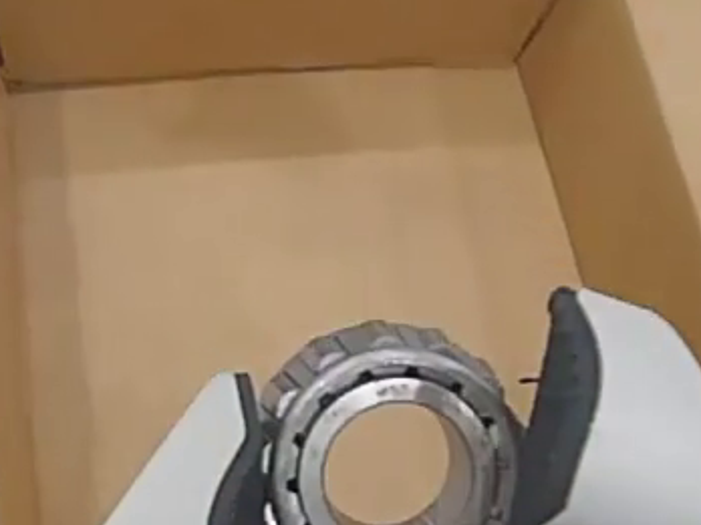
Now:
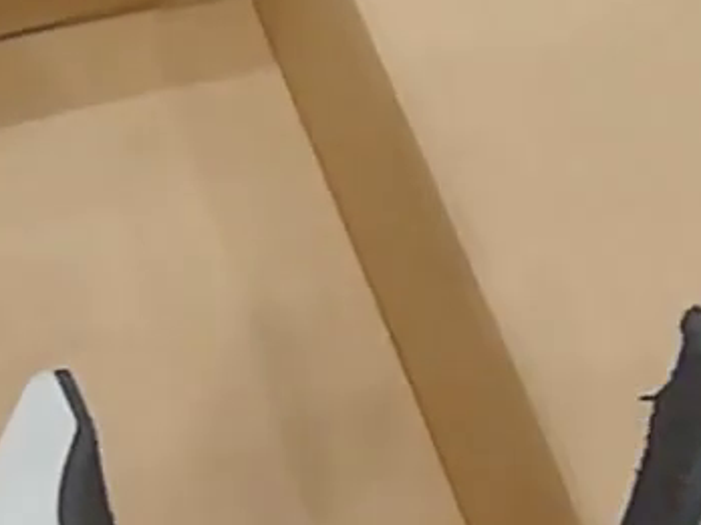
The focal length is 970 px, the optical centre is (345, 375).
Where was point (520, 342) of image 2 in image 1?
out of view
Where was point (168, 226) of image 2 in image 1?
[434, 277]
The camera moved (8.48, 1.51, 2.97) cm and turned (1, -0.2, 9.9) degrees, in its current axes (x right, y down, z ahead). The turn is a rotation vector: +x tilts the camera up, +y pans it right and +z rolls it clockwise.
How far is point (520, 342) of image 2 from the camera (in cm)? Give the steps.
Same point in image 1: out of view, so can't triangulate
Depth ≈ 23.3 cm
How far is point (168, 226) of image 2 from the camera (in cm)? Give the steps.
Same point in image 1: (434, 277)
Lens distortion: small
With the camera's turn undone = (434, 277) rotated by (-1, 0.2, -9.9) degrees = (421, 280)
Disparity in x = 421 − 168 = 253 px
Pixels from centre = 421 − 345 = 76 px
Depth = (focal length × move right − pixels from centre × move ahead) ÷ disparity = (970 × 8.48 − 76 × 2.97) ÷ 253 = (8225.6 − 225.72) ÷ 253 = 7999.88 ÷ 253 = 31.6 cm
